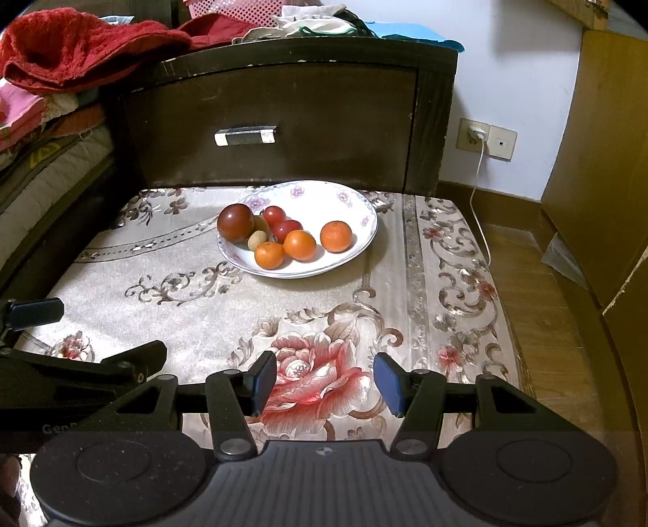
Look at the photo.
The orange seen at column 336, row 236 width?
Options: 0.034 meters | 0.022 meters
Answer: 0.034 meters
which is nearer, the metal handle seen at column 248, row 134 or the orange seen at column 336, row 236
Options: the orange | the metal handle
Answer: the orange
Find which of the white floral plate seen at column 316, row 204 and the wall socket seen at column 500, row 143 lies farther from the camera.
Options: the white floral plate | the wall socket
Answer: the wall socket
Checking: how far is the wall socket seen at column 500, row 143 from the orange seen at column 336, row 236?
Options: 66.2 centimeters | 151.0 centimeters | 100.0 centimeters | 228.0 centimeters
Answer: 66.2 centimeters
